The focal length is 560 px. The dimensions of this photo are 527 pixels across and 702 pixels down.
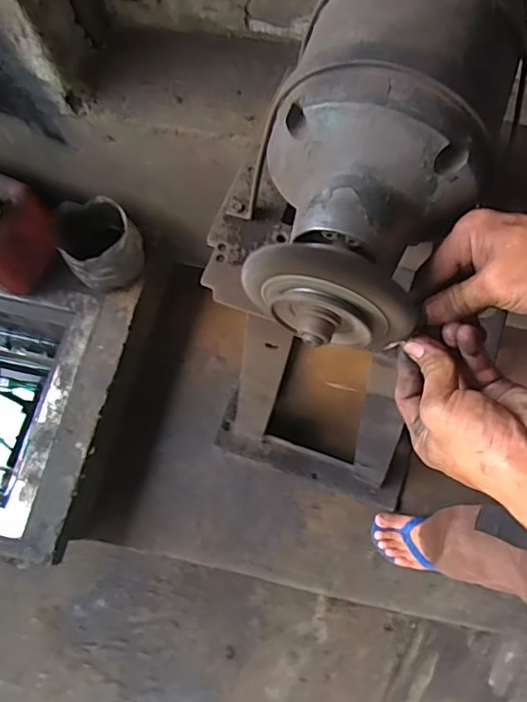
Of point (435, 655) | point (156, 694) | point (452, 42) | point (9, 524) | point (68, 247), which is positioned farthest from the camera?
point (156, 694)

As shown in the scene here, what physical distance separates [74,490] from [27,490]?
10.0 centimetres

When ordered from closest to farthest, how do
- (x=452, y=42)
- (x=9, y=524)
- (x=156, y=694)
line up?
(x=452, y=42) → (x=9, y=524) → (x=156, y=694)

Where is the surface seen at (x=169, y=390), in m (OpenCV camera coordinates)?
(-0.229, 0.098, 1.361)

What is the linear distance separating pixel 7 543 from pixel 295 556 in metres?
0.594

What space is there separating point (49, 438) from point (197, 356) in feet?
1.303

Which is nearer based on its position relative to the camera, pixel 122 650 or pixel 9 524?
pixel 9 524

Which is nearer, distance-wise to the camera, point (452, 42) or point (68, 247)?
point (452, 42)

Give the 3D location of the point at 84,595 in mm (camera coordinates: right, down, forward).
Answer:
(-647, 883, 2006)

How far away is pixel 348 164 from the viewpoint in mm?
364

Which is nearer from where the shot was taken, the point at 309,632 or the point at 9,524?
the point at 9,524

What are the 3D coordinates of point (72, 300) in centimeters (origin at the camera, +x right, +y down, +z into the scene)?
(-45.0, -11.9, 130.8)

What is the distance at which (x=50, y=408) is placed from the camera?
121.3 centimetres

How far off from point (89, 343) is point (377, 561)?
2.630 feet

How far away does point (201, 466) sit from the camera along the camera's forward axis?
1302mm

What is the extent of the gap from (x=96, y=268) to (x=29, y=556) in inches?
23.51

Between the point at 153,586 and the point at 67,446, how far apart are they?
1.052 metres

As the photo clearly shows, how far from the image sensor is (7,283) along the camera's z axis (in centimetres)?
120.8

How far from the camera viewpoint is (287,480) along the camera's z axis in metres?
1.264

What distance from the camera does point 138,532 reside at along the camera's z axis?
124.7 cm

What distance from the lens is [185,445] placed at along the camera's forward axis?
1319mm

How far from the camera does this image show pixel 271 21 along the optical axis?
924 mm

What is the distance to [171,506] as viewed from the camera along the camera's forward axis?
1273 mm
